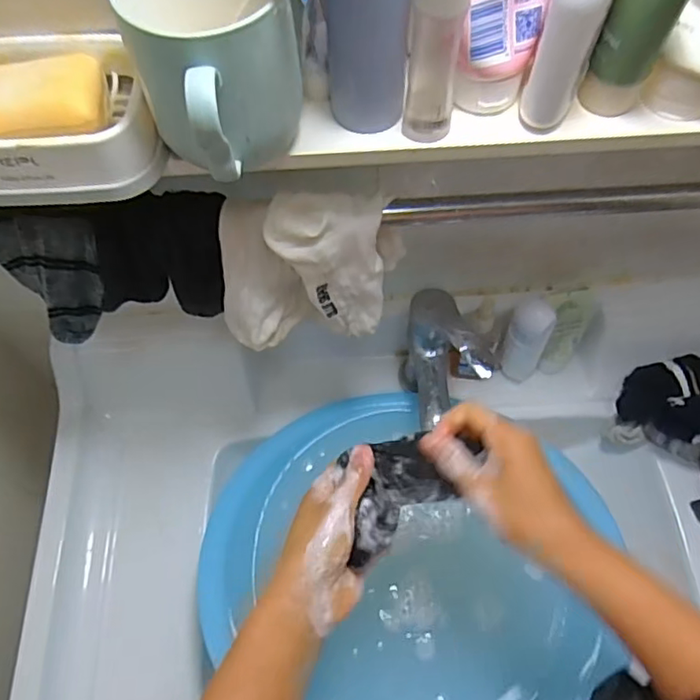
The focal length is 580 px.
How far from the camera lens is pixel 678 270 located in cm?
64.2

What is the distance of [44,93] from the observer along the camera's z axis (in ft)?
1.016

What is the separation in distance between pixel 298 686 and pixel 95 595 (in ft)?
1.023

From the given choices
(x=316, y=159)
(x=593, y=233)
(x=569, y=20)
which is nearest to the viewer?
(x=569, y=20)

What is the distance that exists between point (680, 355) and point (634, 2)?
1.535 ft

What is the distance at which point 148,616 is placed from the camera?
58.8 cm

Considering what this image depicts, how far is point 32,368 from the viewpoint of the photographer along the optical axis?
707 millimetres

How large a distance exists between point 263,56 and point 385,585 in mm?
484

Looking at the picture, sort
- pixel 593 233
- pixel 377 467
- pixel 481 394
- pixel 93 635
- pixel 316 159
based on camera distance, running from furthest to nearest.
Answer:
pixel 481 394
pixel 593 233
pixel 93 635
pixel 377 467
pixel 316 159

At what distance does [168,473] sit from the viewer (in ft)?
2.085

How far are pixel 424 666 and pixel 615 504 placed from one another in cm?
29.4

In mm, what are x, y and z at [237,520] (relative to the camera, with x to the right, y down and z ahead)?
(-108, 164, 565)

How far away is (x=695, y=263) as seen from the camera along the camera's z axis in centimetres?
64.1

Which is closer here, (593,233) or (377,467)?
(377,467)

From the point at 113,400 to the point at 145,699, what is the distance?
29.6 centimetres

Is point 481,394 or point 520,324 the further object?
point 481,394

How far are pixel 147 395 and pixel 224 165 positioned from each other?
0.425 m

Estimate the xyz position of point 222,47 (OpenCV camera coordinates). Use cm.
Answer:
(-5.5, -13.0, 25.2)

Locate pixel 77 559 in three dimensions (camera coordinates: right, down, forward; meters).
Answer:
(-0.272, 0.210, 0.585)

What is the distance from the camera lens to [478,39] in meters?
0.304

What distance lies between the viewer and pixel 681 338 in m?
0.655

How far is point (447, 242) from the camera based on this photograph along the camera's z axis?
0.641 meters

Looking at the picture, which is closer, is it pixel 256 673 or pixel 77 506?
pixel 256 673
